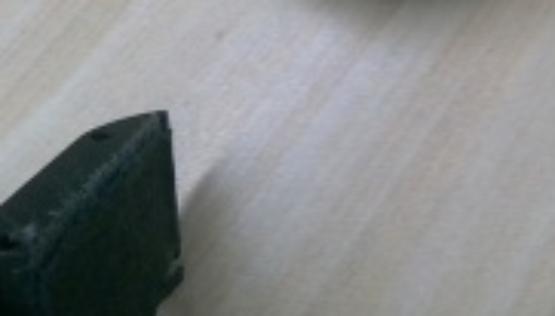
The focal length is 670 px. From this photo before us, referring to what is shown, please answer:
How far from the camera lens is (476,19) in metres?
0.113

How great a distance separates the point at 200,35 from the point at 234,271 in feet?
0.137

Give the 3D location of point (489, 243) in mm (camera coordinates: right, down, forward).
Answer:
(33, 13, 101)

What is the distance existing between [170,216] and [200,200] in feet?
0.064

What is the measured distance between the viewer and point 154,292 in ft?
0.283

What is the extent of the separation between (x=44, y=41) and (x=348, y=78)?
54 millimetres

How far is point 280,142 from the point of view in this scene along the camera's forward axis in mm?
111

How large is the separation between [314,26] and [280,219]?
0.035m

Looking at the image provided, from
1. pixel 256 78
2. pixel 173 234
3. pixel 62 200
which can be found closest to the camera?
pixel 62 200

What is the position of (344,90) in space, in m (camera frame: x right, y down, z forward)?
(0.012, -0.011, 0.112)

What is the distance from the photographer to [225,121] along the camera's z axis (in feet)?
0.374

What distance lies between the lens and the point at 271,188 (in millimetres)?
109

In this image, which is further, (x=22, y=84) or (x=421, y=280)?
(x=22, y=84)

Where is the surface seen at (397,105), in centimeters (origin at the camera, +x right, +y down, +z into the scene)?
(2.0, -0.9, 11.0)

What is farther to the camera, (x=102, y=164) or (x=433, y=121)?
(x=433, y=121)

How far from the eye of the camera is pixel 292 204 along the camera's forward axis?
0.354ft

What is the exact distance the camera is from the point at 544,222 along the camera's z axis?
0.330ft

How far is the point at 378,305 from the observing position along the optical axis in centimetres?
10.1

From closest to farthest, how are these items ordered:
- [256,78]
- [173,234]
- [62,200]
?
[62,200] < [173,234] < [256,78]

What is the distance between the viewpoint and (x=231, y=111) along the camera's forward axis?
4.50 inches

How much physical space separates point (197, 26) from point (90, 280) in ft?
0.204
